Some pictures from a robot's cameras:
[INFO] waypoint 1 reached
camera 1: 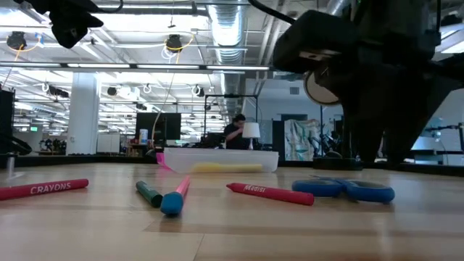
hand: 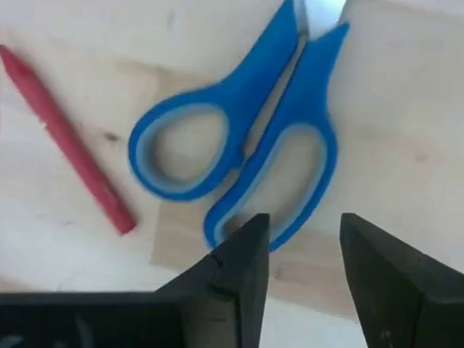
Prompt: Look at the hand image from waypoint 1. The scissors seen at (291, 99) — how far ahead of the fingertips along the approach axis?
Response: 0.025 m

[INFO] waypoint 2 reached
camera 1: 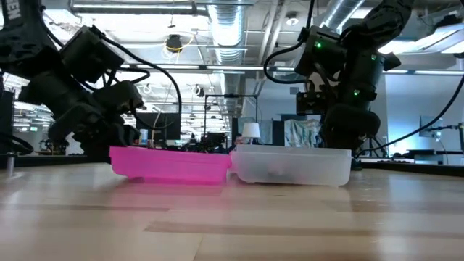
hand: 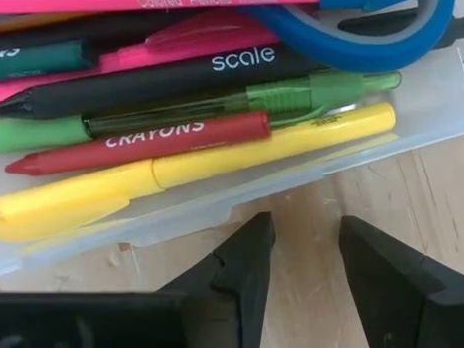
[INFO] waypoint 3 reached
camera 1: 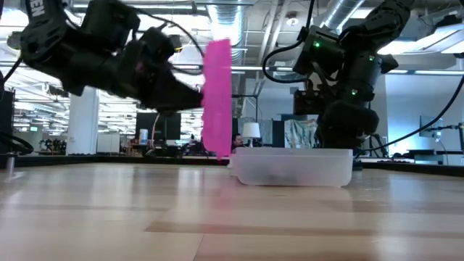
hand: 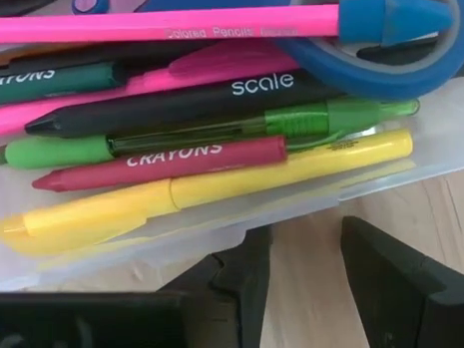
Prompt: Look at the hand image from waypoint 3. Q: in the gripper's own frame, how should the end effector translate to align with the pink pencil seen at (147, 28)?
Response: left: 0.041 m, up: 0.061 m

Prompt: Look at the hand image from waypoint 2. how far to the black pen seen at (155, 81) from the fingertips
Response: 0.065 m

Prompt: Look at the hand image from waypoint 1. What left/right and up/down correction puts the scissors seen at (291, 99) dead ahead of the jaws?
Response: left: 0.005 m, up: 0.038 m

